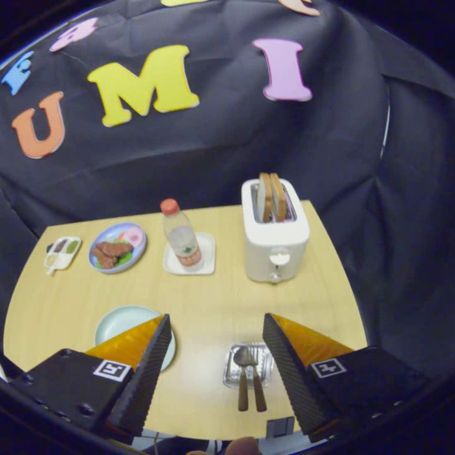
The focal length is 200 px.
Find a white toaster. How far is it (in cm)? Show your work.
Pixel: (274, 244)
Opposite edges: (244, 232), (309, 228)
Apparent span = sqrt((309 - 244)^2 + (232 - 228)^2) = 65 px
Actual span ≈ 11.8 cm
Depth = focal length * actual span / apparent span = 200 * 11.8 / 65 = 36.3 cm
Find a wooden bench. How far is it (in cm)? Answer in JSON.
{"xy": [212, 297], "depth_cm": 44.0}
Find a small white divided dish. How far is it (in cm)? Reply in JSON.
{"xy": [61, 252], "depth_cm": 57.4}
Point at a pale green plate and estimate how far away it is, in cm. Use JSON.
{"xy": [123, 323], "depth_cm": 39.1}
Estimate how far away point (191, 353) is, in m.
0.336
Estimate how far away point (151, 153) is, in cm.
62.9
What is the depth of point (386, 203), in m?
0.571
